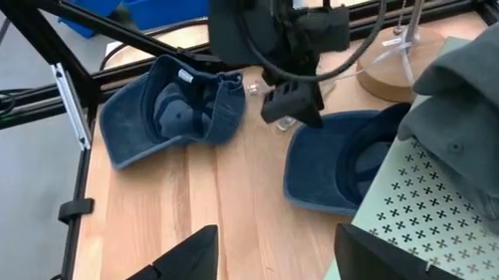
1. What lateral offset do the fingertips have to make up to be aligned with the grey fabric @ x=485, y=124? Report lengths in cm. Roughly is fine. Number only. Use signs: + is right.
15
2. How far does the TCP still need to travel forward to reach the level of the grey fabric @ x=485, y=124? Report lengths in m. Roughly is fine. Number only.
0.12
